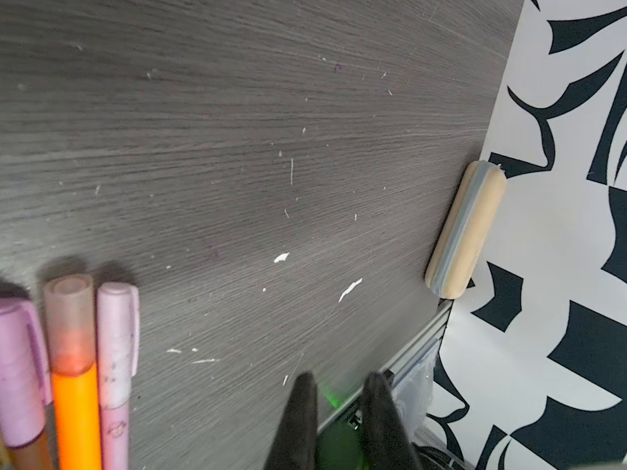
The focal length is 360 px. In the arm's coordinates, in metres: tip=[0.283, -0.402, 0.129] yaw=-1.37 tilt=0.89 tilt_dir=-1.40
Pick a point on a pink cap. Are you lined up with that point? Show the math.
Pink cap: pixel (6, 323)
Spot straight below the gripper: (131, 234)
Offset right in the image: about -0.047 m
Offset up in the image: about -0.005 m
Image right, in the arm's axes = (cos(yaw), sin(yaw)) = (cos(-1.37), sin(-1.37)) = (0.199, -0.980)
Image up, in the arm's axes = (-sin(yaw), cos(yaw)) = (0.980, 0.199)
Move = offset right * image right + offset up * image up = -0.047 * (0.199, -0.980) + (-0.005) * (0.980, 0.199) = (-0.014, 0.045) m
Target = tip + move = (0.283, -0.402) + (-0.014, 0.045) = (0.269, -0.357) m
Distance to move = sqrt((-0.014)^2 + 0.045^2) = 0.047 m
Lined up (within 0.02 m)? 0.047 >= 0.02, so no
